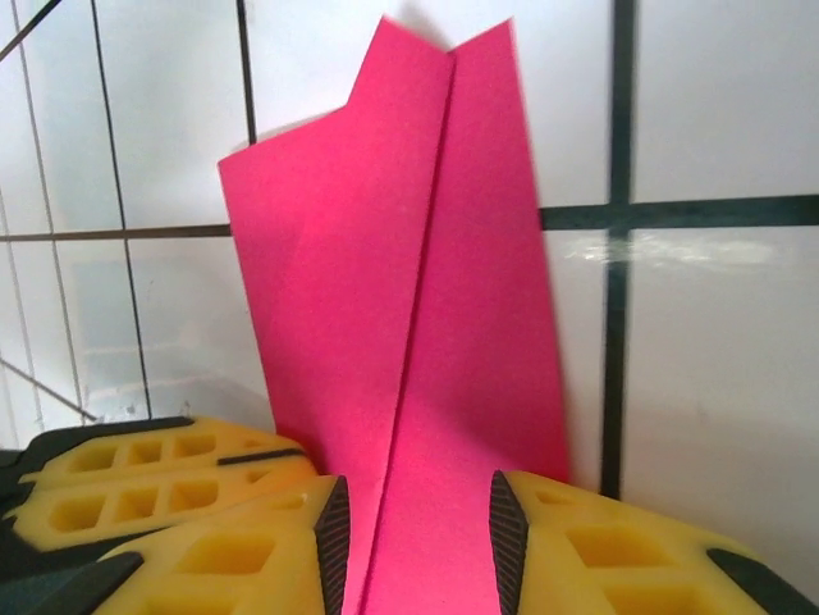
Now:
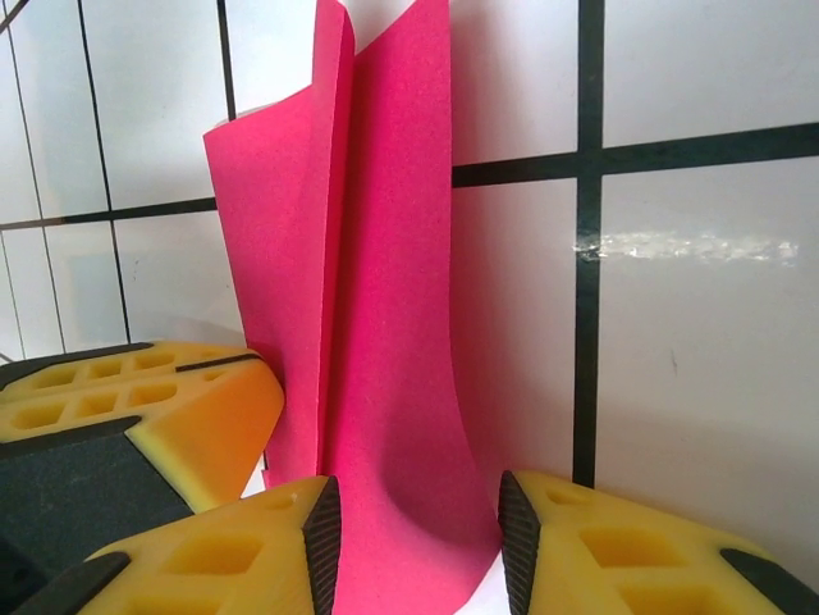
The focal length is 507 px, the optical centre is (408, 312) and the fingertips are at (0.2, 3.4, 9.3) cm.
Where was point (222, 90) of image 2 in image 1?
[241, 108]
